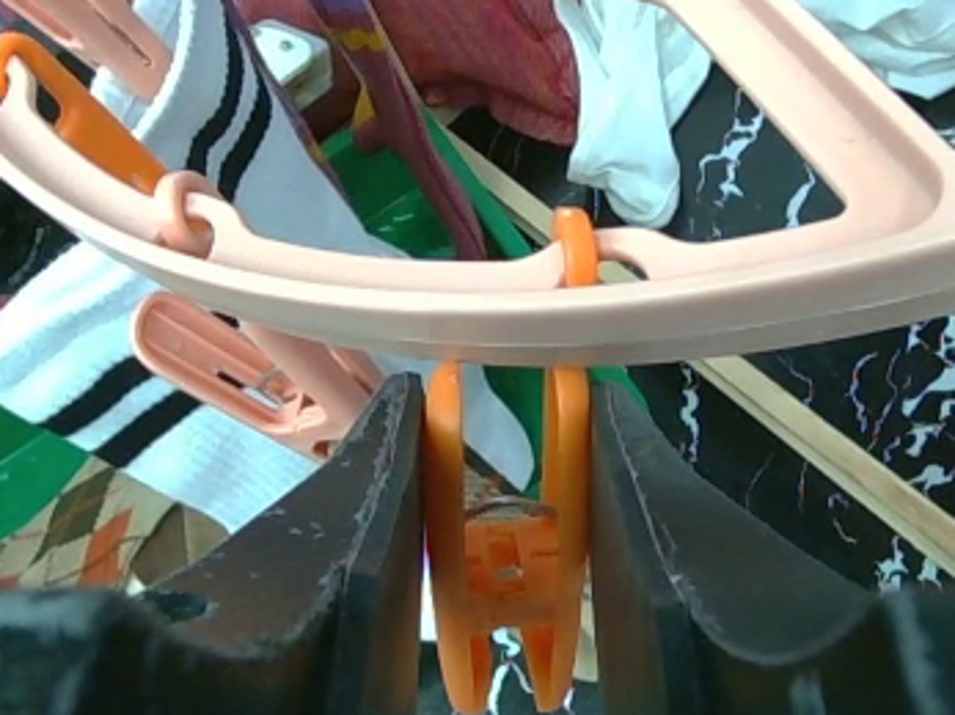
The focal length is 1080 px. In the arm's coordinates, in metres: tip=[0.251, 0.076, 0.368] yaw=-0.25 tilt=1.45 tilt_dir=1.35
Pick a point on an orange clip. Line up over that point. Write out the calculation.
Orange clip: pixel (510, 592)
Going straight down, the gripper lands at: (512, 402)
Offset right in the picture ≈ 0.001 m
Offset up in the picture ≈ -0.029 m
Picture right, in the arm's axes = (cos(yaw), sin(yaw)) = (cos(-0.25), sin(-0.25)) = (0.969, -0.247)
Picture up, in the arm's axes = (-sin(yaw), cos(yaw)) = (0.247, 0.969)
Move = offset right × picture right + offset up × picture up = 0.001 × (0.969, -0.247) + (-0.029) × (0.247, 0.969) = (-0.006, -0.028) m
Target = tip + move = (0.251, 0.076) + (-0.006, -0.028) = (0.245, 0.048) m
Distance to move = √((-0.006)² + (-0.028)²) = 0.029 m
Lined up before moving (within 0.02 m)? 0.029 ≥ 0.02, so no
